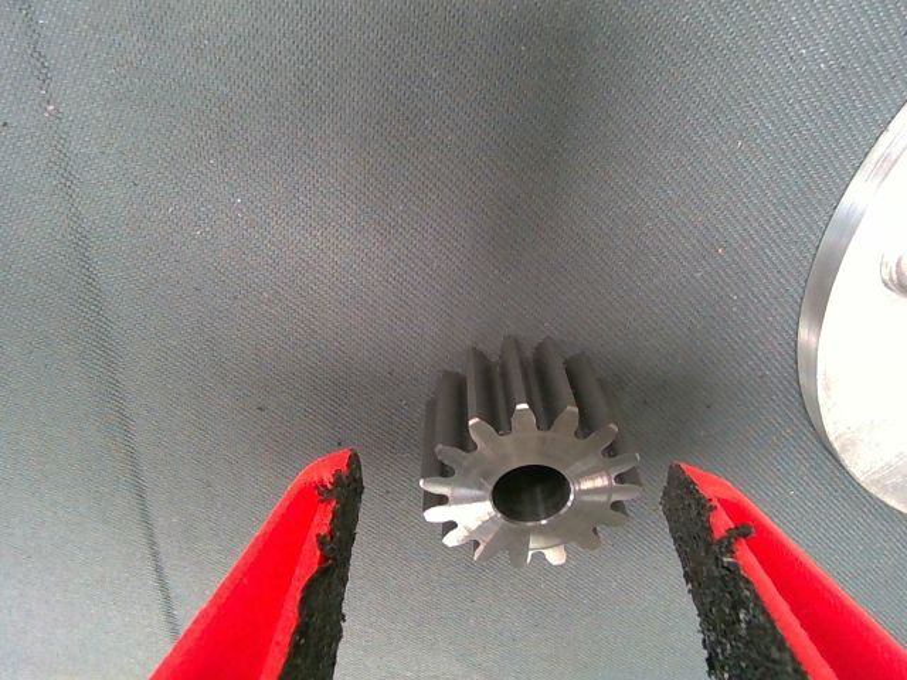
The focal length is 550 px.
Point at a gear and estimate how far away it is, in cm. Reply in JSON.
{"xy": [527, 451], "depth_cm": 9.7}
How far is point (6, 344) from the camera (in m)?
0.113
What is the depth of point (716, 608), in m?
0.077
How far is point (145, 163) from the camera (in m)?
0.096
